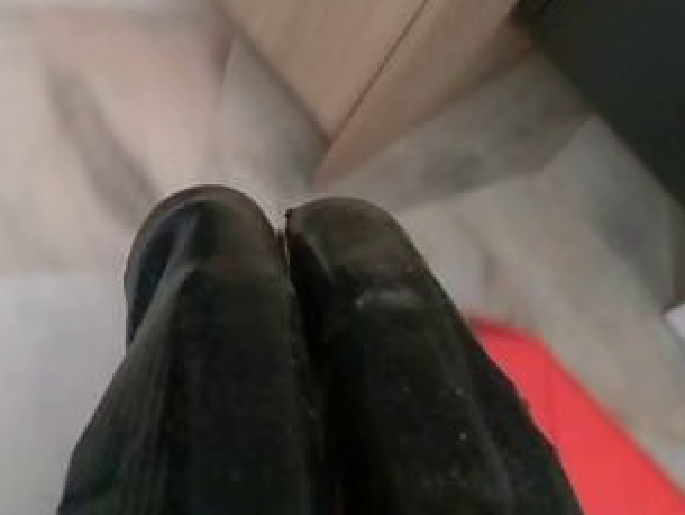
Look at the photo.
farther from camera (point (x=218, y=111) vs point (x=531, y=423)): Point (x=218, y=111)
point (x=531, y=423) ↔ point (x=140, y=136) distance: 94.4 cm
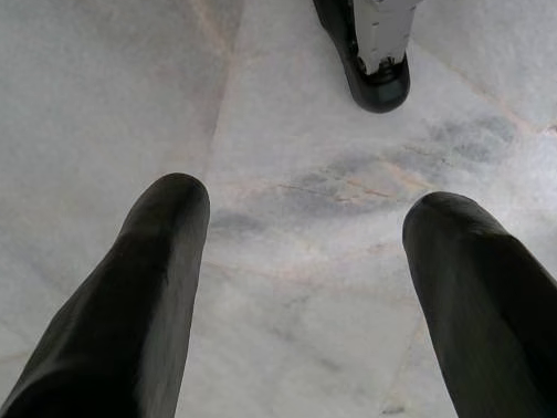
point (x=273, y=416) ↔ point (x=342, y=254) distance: 29.1 cm
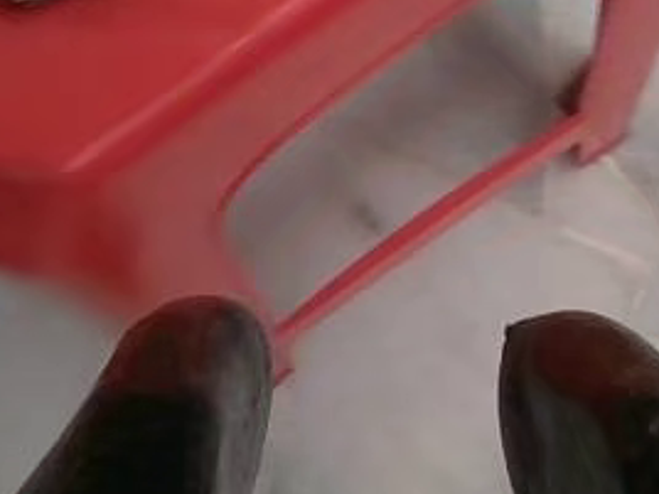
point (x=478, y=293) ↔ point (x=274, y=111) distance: 42.6 cm
